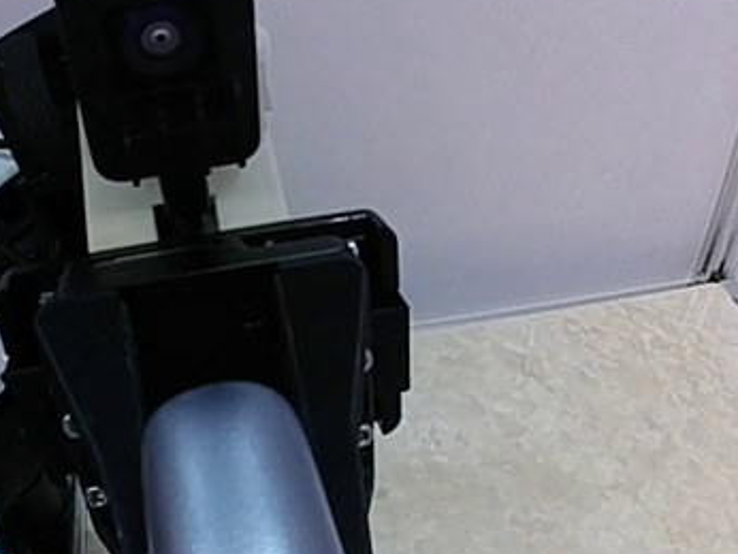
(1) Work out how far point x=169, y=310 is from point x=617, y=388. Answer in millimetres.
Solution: 591
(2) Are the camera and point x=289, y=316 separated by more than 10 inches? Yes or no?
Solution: No.
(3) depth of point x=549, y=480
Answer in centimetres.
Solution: 58.3
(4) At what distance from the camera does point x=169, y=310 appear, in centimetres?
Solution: 15.7
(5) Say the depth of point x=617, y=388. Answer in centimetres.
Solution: 66.6
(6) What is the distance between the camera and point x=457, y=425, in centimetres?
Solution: 63.0
